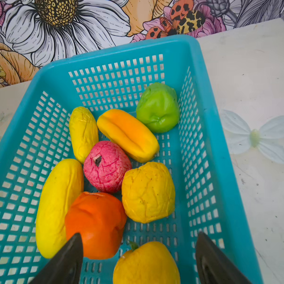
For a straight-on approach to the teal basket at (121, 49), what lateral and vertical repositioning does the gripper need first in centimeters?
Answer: left by 2.3, up by 10.8
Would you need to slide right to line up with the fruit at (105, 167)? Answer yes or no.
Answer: no
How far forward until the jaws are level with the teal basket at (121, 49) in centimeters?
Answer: 22.5
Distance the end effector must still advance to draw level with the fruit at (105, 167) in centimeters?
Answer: 11.4
